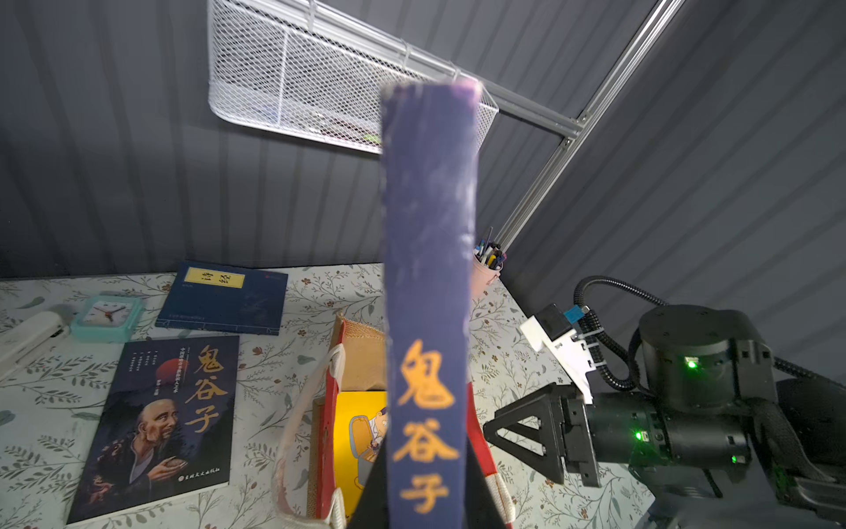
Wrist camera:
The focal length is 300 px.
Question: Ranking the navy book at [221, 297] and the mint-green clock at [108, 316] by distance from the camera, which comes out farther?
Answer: the navy book

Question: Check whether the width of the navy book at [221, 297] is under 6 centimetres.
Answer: no

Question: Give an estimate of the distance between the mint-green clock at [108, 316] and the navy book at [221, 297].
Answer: 14.7 centimetres

